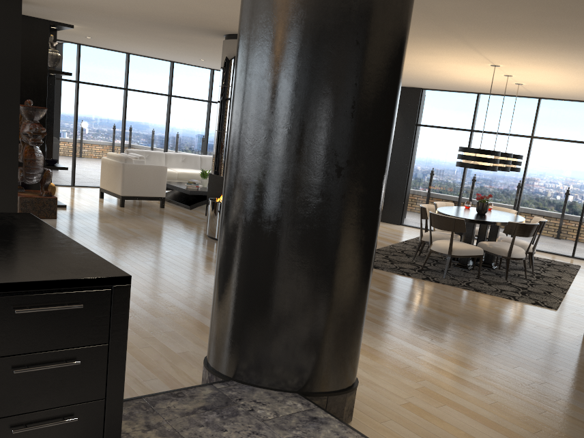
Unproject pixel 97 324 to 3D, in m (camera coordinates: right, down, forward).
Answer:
(-0.64, 0.35, 1.96)

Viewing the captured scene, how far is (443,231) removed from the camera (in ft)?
30.4

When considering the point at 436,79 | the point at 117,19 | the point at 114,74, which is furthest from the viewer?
the point at 114,74

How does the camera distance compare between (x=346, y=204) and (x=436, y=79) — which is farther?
(x=436, y=79)

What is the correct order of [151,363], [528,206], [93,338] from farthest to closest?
[528,206], [151,363], [93,338]

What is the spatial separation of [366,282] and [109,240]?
5.06 metres

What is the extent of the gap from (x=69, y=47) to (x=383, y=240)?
697cm

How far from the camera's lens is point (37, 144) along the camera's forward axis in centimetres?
835

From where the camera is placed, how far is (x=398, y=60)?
3.10 meters

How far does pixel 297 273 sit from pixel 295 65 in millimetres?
1035

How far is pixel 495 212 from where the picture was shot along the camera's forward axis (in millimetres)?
9318

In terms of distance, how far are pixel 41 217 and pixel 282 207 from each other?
249 inches

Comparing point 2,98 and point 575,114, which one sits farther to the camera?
point 575,114

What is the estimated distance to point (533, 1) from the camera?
4.51 m

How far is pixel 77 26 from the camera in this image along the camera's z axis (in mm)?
9262

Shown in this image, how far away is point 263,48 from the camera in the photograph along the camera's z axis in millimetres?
3059

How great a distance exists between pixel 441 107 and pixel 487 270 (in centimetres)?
445

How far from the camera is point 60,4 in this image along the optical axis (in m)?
7.42

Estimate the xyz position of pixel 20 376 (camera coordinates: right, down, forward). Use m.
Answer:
(-0.84, 0.48, 1.83)

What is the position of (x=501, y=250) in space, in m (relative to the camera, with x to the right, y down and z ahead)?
(2.82, 0.42, 8.08)

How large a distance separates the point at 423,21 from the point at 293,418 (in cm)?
416

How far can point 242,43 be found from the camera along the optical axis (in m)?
3.16

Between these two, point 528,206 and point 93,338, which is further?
point 528,206
